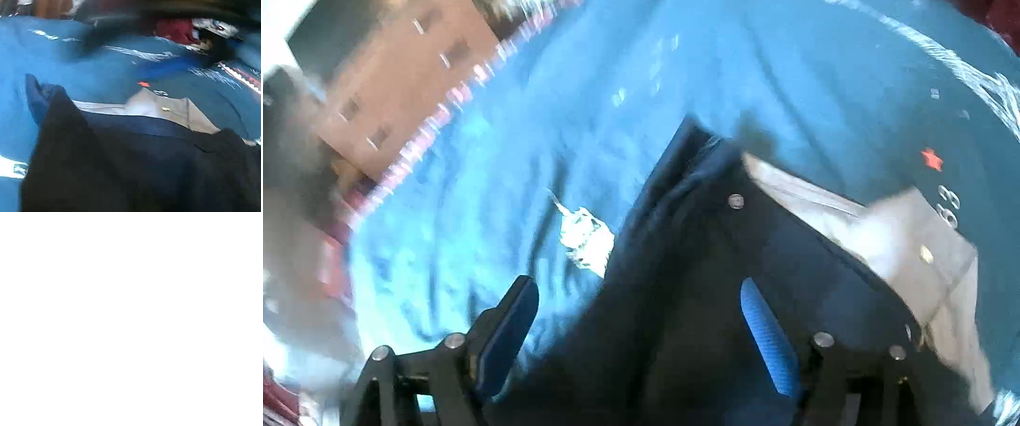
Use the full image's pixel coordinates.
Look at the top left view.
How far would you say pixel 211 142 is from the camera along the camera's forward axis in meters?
0.322

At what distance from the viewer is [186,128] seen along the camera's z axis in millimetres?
345

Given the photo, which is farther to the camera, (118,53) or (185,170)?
(118,53)

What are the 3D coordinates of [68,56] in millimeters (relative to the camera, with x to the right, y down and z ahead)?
(-168, -139, 552)

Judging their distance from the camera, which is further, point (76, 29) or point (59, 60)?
point (76, 29)

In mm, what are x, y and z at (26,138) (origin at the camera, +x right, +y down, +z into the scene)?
(-139, 40, 253)

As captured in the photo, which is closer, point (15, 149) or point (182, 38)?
point (15, 149)

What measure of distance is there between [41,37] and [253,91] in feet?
2.716

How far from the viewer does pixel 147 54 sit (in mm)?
825

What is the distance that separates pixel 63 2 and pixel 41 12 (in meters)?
0.246

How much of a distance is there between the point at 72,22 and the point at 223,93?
33.52 inches

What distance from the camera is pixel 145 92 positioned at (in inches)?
17.11

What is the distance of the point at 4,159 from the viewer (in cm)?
20.9

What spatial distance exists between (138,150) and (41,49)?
1.474 ft

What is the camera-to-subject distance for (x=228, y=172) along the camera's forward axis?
26.6 centimetres

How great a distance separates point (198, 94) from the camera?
1.853 feet

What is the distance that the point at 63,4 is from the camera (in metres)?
1.766
